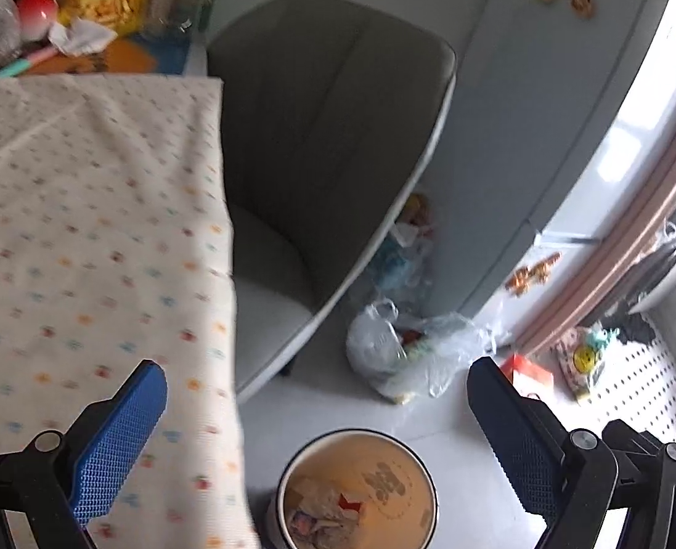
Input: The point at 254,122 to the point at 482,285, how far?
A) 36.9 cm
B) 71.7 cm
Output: B
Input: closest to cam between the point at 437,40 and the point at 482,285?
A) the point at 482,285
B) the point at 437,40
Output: B
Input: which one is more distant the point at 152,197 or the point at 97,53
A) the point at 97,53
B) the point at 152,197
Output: A
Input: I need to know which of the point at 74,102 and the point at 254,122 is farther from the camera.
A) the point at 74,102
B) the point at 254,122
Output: B
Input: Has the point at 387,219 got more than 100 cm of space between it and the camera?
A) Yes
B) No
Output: B
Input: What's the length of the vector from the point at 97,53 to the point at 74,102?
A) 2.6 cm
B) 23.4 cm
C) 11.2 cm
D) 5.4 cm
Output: B
